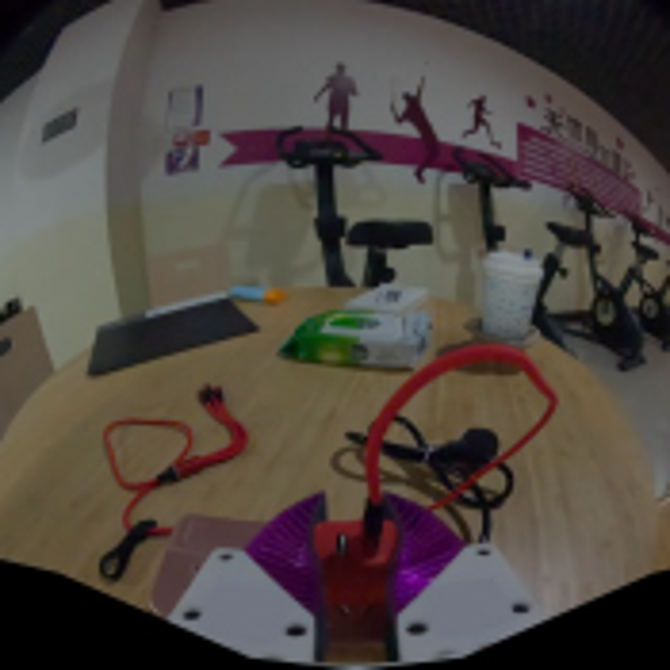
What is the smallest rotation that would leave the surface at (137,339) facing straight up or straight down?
Roughly 4°.
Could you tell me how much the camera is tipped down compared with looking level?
Roughly 22°.
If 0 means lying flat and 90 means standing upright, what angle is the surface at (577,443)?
Roughly 0°.
